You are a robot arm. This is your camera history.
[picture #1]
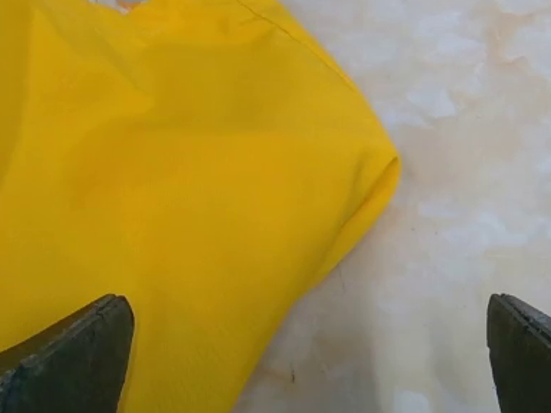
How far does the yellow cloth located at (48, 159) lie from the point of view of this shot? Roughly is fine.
approx. 182 mm

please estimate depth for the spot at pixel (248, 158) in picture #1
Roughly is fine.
approx. 194 mm

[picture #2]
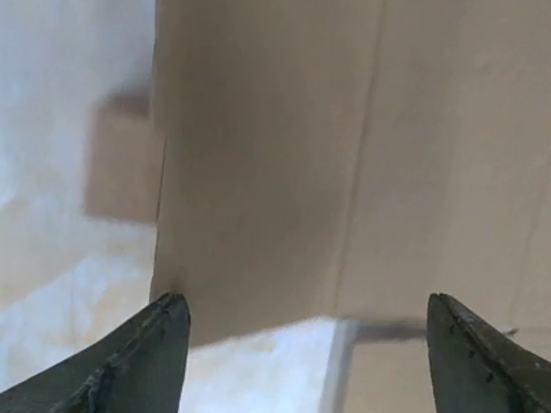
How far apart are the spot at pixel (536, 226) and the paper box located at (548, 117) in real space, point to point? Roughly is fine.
approx. 35 mm

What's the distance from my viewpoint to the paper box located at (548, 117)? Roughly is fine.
approx. 182 mm

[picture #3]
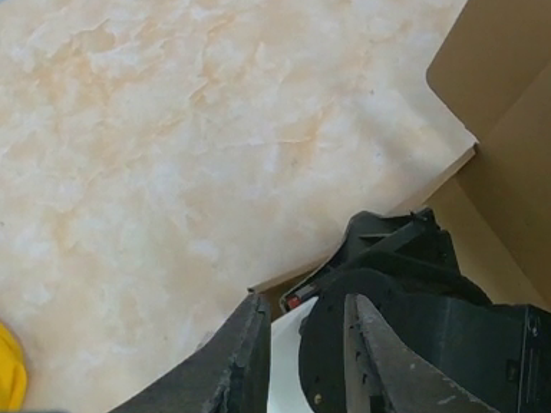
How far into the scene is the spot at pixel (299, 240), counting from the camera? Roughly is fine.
approx. 468 mm

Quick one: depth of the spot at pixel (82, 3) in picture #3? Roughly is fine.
approx. 548 mm

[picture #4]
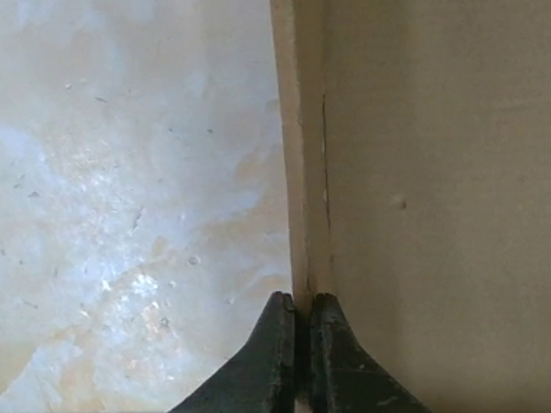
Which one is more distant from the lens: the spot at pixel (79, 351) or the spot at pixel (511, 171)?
the spot at pixel (79, 351)

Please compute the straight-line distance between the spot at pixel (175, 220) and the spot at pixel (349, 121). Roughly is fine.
approx. 62 mm

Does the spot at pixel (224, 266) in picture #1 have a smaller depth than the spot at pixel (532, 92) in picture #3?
yes

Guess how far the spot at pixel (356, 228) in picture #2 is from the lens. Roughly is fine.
approx. 185 mm

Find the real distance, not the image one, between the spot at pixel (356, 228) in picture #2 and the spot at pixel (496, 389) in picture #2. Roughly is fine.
approx. 97 mm

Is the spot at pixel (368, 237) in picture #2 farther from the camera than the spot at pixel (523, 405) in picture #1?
yes

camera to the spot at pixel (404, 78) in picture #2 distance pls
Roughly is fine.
approx. 173 mm

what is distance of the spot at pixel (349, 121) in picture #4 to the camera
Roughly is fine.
approx. 175 mm

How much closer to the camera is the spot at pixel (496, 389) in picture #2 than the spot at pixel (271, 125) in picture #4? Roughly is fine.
92 mm

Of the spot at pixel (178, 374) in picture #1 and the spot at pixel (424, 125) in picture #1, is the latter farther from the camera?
yes

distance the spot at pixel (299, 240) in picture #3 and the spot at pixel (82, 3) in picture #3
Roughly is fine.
approx. 283 mm

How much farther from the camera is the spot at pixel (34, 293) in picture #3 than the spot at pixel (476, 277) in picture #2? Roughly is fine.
276 mm

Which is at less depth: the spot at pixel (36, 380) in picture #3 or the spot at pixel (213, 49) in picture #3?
the spot at pixel (36, 380) in picture #3

